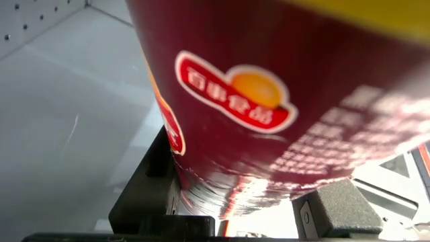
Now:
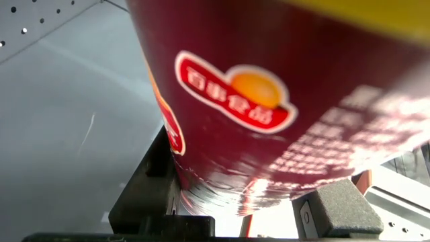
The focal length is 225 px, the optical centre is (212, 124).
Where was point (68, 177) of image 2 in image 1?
[56, 181]
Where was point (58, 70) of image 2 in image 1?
[43, 76]
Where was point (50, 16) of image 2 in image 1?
[33, 23]
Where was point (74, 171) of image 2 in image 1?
[62, 174]
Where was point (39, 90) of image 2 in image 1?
[24, 96]
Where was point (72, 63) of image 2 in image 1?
[57, 69]
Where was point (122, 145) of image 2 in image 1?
[110, 148]
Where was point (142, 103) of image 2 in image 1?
[128, 107]
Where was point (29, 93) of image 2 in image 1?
[14, 100]
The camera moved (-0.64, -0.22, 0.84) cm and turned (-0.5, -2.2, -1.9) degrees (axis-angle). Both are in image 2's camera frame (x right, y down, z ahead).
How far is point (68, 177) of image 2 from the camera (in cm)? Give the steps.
Same point in image 1: (56, 181)
Lens distortion: small
Corrected for the turn = (56, 181) rotated by (0.5, 2.2, 1.9) degrees = (67, 173)
Disparity in y = 173 - 177 = -4 px, too small to triangulate
Estimated depth: about 18.6 cm
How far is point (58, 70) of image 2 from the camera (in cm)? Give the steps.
Same point in image 1: (43, 76)
Lens distortion: small
Corrected for the turn = (43, 76) rotated by (0.5, 2.2, 1.9) degrees = (57, 70)
Disparity in x = 57 - 58 = -1 px, too small to triangulate
Estimated depth: about 23.5 cm
